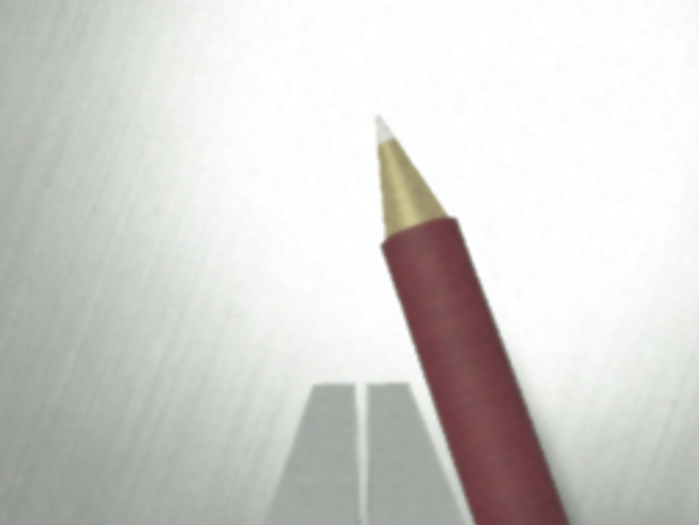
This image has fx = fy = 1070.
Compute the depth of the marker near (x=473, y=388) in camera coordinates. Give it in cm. I'd estimate 19.8 cm.
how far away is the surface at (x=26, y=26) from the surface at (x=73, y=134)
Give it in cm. Looks like 3.0 cm.
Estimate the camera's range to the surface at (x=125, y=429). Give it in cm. Maybe 23.2 cm.
